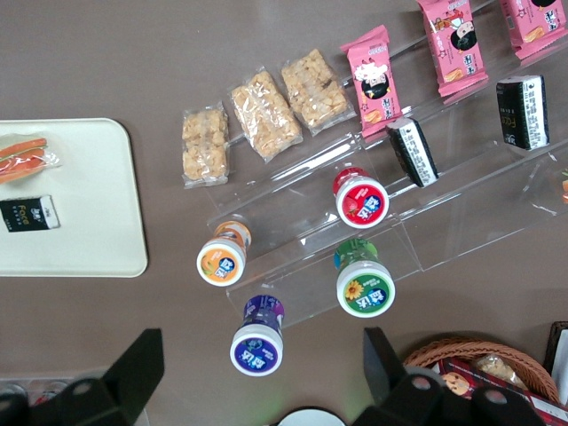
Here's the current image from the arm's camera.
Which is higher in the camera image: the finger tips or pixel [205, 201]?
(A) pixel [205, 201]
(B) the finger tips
A

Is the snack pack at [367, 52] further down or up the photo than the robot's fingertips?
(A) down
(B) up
B

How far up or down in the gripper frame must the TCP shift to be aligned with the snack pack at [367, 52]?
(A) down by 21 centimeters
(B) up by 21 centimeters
B

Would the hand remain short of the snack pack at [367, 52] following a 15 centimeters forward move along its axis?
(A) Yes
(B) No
A

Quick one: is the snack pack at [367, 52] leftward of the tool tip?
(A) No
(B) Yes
A

